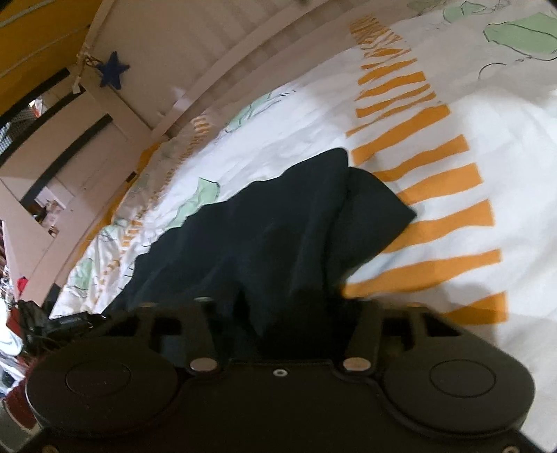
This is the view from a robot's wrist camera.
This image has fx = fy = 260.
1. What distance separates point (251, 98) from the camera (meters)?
approximately 0.794 m
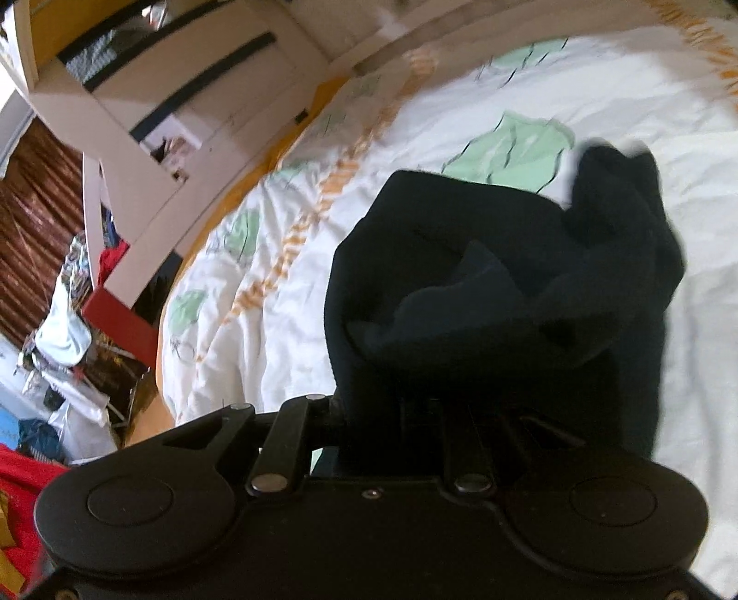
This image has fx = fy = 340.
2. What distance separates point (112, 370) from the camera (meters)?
approximately 1.823 m
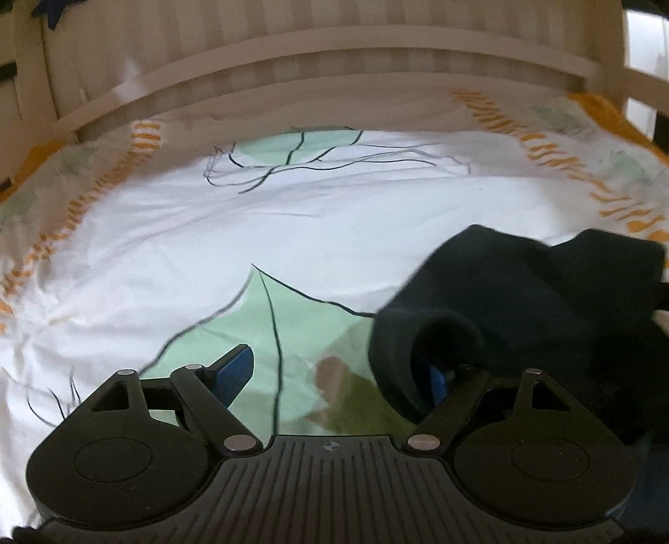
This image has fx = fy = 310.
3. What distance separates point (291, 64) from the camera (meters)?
approximately 0.635 m
